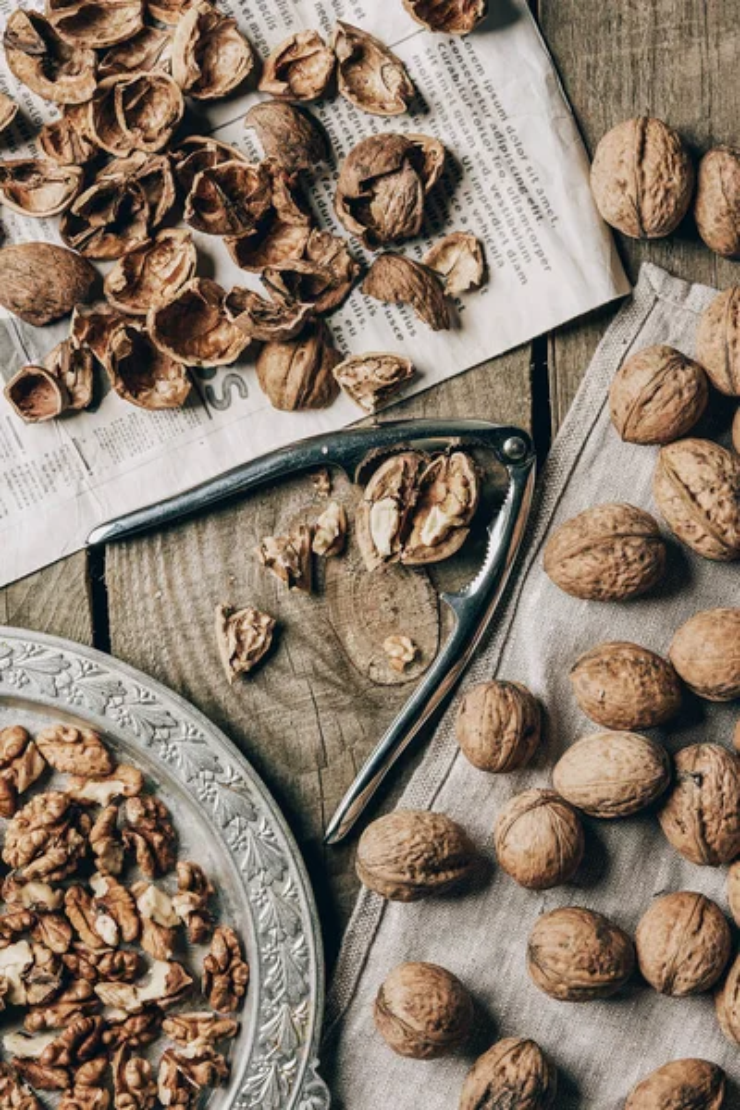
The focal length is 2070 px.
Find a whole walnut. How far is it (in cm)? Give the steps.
Pixel: (605, 554)
Endpoints: (544, 563), (665, 546)
Size in pixels = √((665 - 544)² + (563 - 546)²) = 122 px
Physical size ≈ 4.1 cm
Distance from the camera = focal length × physical size / size in pixels = 2070 × 4.1 / 122 = 69.6 cm
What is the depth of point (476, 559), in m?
0.727
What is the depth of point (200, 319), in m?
0.729
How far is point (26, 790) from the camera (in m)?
0.724
